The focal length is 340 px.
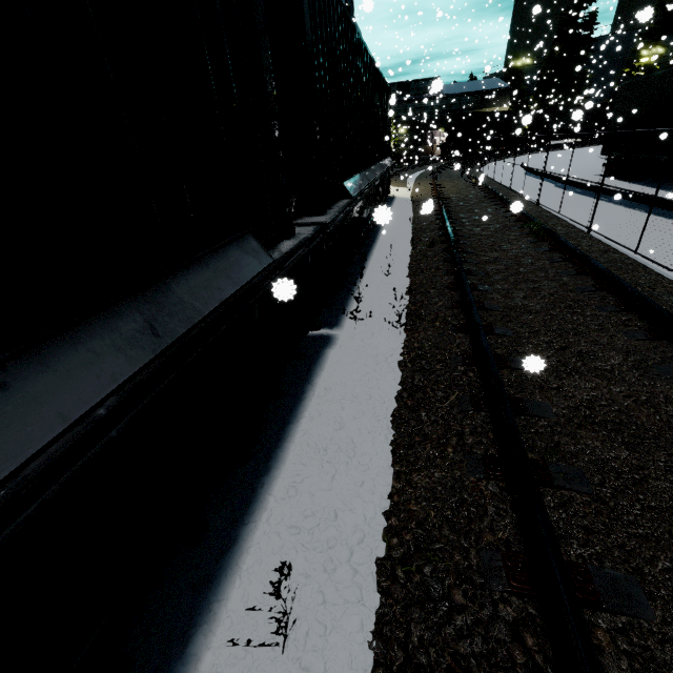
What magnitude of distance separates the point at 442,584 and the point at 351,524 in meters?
0.63

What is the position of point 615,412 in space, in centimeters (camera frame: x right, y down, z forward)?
(242, 66, 292)

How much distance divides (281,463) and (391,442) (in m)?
0.96

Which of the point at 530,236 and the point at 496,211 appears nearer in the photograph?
the point at 530,236

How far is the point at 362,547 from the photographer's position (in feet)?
7.13

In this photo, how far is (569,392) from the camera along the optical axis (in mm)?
3184

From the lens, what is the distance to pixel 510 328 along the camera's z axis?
4.29m

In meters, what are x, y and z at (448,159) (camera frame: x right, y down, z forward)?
(12.23, -19.35, 36.75)

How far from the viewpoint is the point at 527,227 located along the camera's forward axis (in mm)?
8617

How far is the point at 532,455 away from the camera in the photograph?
2586mm

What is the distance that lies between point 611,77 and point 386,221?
72.8m

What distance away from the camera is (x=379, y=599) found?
192cm

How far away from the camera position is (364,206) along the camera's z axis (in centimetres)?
735

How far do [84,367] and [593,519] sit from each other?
2895 mm

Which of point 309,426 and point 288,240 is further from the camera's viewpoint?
point 288,240

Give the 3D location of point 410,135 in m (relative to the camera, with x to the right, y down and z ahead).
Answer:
(10.65, -28.93, 48.34)

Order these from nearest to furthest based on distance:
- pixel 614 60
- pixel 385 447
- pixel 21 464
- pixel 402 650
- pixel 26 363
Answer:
1. pixel 21 464
2. pixel 26 363
3. pixel 402 650
4. pixel 385 447
5. pixel 614 60

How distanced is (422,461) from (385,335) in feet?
6.65

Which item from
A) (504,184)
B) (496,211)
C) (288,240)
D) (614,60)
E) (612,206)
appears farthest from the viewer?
(614,60)

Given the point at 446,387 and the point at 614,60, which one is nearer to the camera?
the point at 446,387

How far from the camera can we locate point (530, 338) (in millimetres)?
4070

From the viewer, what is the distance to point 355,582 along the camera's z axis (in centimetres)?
200

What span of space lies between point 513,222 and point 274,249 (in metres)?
8.66
